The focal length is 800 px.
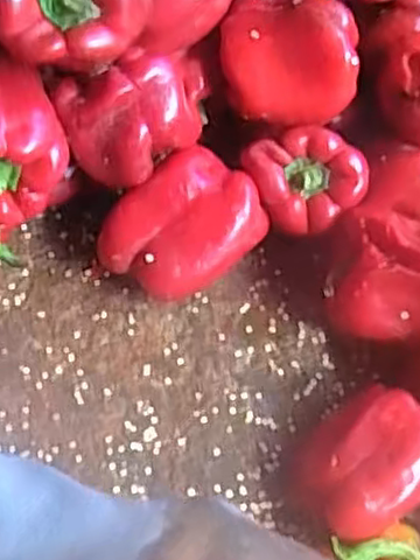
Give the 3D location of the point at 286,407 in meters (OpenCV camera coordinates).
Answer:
(0.046, 0.077, 0.483)

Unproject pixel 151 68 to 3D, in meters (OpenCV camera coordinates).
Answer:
(-0.032, -0.115, 0.429)

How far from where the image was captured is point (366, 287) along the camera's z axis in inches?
17.43

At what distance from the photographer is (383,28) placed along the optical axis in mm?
468

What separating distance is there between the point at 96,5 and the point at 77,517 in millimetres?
258

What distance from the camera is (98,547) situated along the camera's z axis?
0.240 m

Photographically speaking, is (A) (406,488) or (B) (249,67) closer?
(A) (406,488)

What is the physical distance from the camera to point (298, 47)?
0.448 metres

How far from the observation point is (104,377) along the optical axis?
493 mm

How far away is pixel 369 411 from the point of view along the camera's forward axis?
43.6 centimetres

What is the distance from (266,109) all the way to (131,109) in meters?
0.085

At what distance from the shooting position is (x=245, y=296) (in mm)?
511

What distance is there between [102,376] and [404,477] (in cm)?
18.9

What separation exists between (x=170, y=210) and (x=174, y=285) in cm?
4.4

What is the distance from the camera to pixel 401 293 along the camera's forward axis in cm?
44.0

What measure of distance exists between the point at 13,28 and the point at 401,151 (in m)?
0.227

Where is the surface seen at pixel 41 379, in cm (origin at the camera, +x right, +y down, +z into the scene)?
(-10.3, 6.1, 49.1)

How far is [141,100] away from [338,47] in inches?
4.50

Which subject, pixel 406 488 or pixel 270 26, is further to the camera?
pixel 270 26

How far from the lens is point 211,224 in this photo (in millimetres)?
463
